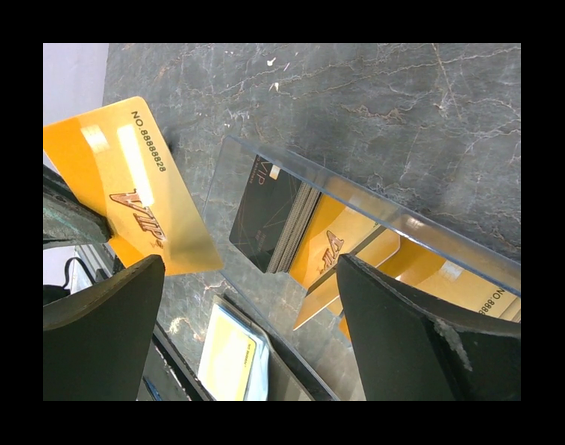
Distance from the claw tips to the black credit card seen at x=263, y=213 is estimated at 10.5 cm.
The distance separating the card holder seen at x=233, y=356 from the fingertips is 19.5 cm.
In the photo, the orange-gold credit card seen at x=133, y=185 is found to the left of the gripper.
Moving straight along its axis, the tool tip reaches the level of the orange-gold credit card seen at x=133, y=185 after 1.8 cm.
